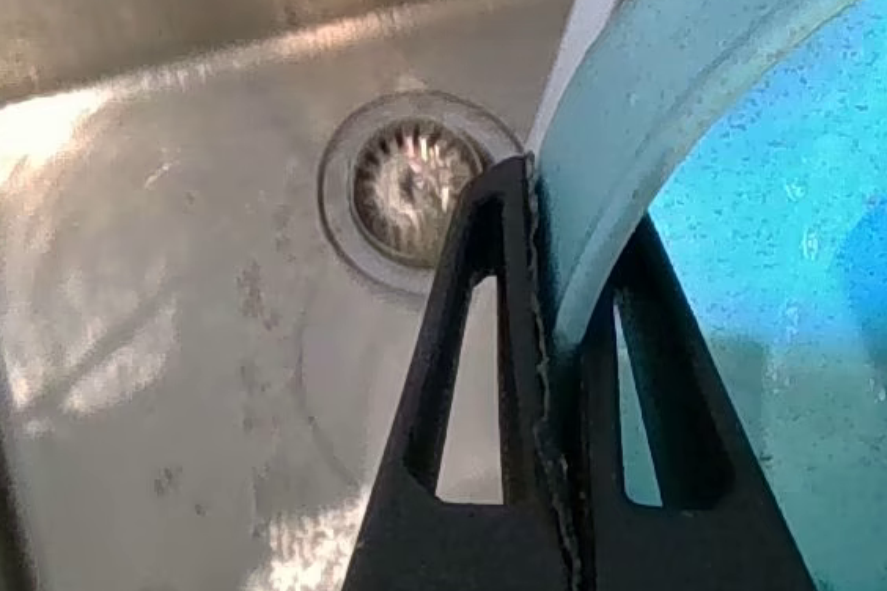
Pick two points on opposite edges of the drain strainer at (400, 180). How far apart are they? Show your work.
Actual size ≈ 10.6 cm
Edges: (347, 262), (455, 98)
Apparent size = √((455 − 347)² + (262 − 98)²) = 196 px
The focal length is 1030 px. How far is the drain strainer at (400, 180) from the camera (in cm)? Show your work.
Distance from the camera = focal length × actual size ÷ apparent size = 1030 × 10.6 ÷ 196 = 55.7 cm
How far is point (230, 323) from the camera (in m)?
0.500
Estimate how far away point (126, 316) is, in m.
0.490
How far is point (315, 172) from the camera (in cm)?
52.9
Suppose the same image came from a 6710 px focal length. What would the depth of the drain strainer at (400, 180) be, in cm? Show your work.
Distance from the camera = focal length × actual size ÷ apparent size = 6710 × 10.6 ÷ 196 = 362.9 cm
